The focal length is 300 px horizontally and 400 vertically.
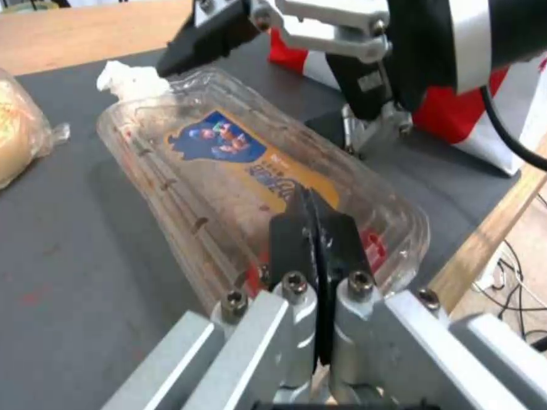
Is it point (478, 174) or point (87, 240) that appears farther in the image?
point (478, 174)

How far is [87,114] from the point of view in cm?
27.7

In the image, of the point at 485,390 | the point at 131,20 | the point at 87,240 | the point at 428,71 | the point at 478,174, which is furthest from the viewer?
the point at 131,20

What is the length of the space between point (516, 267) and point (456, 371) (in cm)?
145.1

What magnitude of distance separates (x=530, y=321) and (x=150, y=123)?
1.320 m

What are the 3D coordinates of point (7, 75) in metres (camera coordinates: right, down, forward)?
(-0.193, -0.070, 0.220)

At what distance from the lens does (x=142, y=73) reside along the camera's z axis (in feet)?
0.808

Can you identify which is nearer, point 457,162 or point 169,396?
point 169,396

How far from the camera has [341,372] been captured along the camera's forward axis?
102 millimetres

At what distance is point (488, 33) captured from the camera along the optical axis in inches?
4.06

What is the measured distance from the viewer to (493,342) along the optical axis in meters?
0.075

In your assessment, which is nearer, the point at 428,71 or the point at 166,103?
the point at 428,71

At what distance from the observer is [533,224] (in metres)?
1.334

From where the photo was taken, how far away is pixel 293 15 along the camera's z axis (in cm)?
10.0

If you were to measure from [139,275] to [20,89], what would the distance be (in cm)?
15.6

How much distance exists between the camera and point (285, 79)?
348 mm

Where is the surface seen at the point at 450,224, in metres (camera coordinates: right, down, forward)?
(0.119, 0.010, 0.198)

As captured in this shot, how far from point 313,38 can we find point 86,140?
221 millimetres

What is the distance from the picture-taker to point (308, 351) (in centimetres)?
9.7

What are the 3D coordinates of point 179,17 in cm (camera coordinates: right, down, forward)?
(-16.0, -24.0, 51.5)

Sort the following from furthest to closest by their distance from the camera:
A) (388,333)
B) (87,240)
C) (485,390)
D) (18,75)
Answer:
(18,75), (87,240), (388,333), (485,390)

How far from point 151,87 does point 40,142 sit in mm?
84

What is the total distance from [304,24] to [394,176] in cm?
15.5
